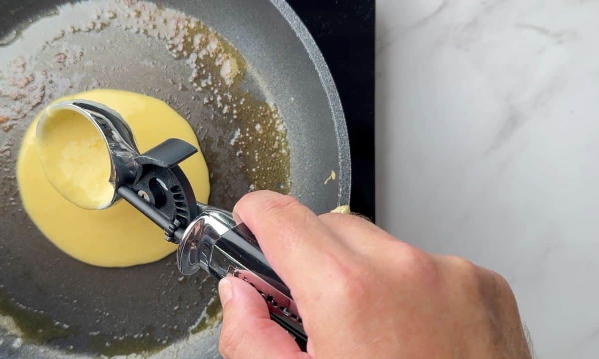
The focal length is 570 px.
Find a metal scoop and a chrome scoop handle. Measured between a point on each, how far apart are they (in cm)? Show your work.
Metal scoop: at (182, 212), depth: about 31.6 cm
Chrome scoop handle: at (239, 262), depth: about 26.0 cm
Difference across the image: about 4.2 cm
Depth difference = 31.6 - 26.0 = 5.6 cm
Straight-line distance = sqrt(difference across the image^2 + depth difference^2) = sqrt(4.2^2 + 5.6^2) = 7.0 cm
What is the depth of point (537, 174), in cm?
43.1
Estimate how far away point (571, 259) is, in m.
0.433
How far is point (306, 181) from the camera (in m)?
0.426
